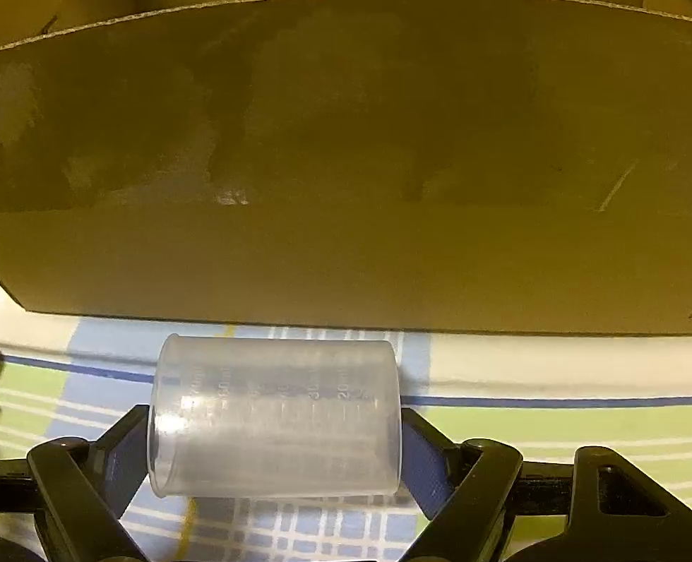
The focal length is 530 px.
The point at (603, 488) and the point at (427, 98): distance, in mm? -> 87 mm
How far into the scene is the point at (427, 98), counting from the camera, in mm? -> 113 mm
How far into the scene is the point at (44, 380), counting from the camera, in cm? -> 19.2 cm
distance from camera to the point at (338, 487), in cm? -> 12.7 cm
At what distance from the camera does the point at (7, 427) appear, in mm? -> 179 mm
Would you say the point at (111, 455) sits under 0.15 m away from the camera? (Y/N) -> Y
